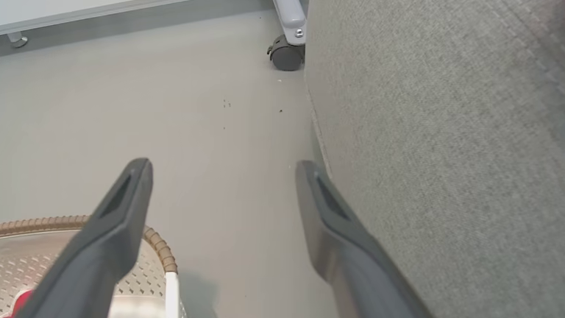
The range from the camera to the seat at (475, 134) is 6.2 inches.
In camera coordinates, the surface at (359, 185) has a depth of 10.1 inches.
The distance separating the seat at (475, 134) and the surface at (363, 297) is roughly 4.3 inches.
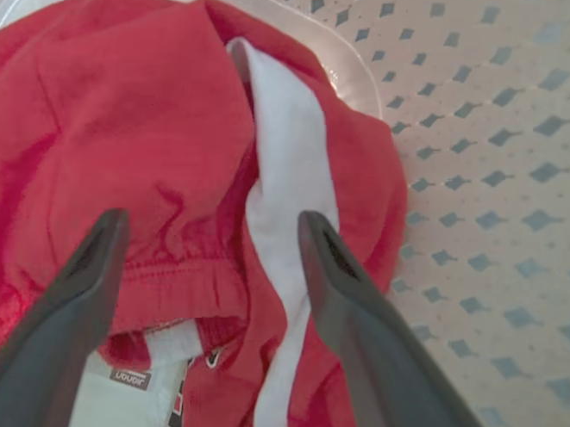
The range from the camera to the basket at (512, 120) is 5.9 inches.
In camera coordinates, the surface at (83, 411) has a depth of 6.8 inches.
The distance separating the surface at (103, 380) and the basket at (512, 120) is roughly 7.3 inches.
